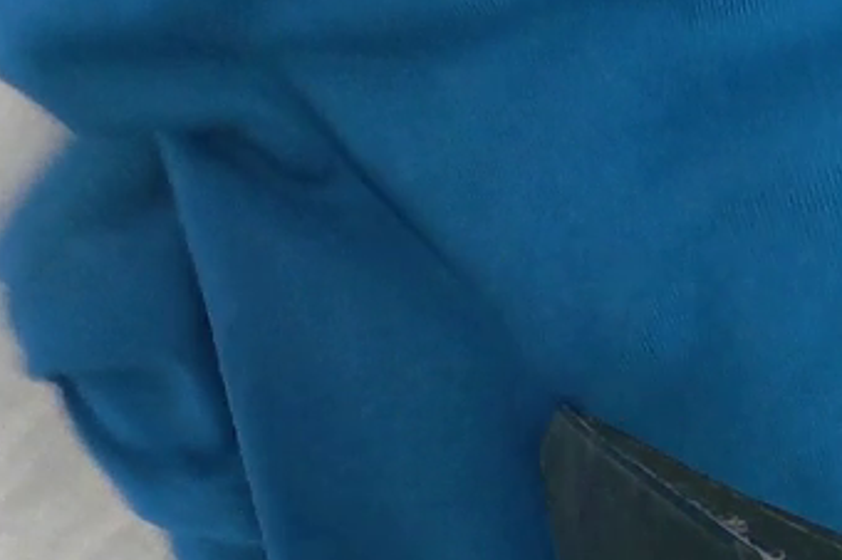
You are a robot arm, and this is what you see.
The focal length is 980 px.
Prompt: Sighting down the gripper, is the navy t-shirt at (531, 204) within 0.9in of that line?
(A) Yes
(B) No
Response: B

